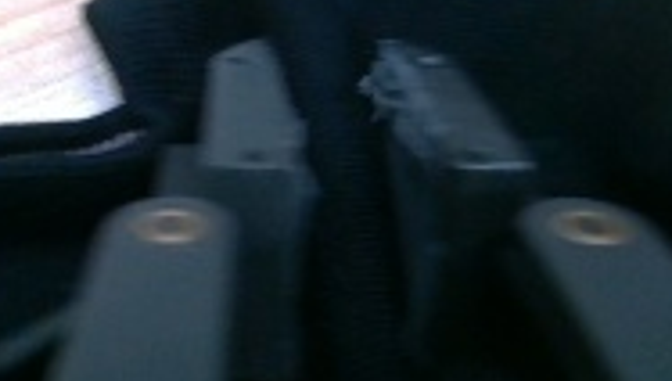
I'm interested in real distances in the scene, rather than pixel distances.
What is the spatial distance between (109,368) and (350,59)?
5.4cm

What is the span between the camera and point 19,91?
110mm

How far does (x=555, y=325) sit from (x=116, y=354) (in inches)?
1.38

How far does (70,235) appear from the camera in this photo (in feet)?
0.311

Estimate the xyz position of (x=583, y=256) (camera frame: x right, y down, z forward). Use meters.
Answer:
(0.021, 0.005, 0.070)

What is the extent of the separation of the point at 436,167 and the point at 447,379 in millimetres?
24

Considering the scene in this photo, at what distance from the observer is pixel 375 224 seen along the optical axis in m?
0.090

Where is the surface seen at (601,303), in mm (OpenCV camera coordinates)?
(21, 9, 65)

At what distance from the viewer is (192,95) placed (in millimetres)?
98

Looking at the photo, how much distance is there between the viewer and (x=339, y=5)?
0.331 ft

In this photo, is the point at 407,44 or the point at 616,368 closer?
the point at 616,368

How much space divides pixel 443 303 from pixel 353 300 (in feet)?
0.035

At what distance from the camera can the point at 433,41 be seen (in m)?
0.104

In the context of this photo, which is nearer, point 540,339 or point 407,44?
point 540,339

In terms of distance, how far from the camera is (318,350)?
0.088 meters

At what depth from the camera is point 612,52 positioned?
0.105 m

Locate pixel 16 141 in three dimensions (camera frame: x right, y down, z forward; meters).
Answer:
(-0.040, -0.006, 0.094)

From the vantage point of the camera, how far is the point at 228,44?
0.100 metres
